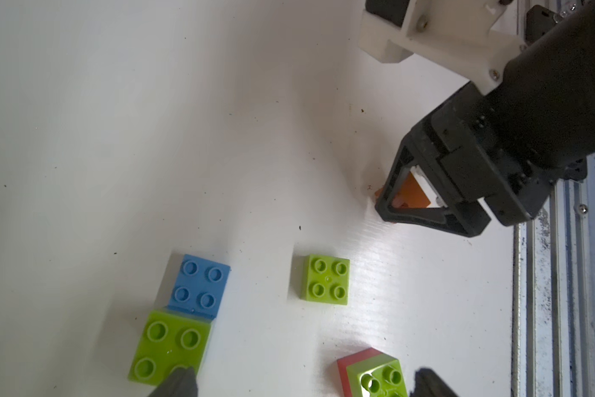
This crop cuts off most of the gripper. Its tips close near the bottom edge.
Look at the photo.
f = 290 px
Report the distance the lime square brick seen at (326, 270) lies ahead of the fingertips along the gripper's heading. In cm, please.
Answer: 10.9 cm
Is the gripper going to be short of the blue brick seen at (199, 287) even after moving 4 cm in the direction it points? Write 1 for yes and 0 for no.
Answer: 1
Whether the blue brick seen at (199, 287) is to the gripper's right. Write 1 for yes and 0 for no.
Answer: 0
Is the gripper more to the left than the lime square brick seen at (326, 270) is? Write 1 for yes and 0 for no.
Answer: 1
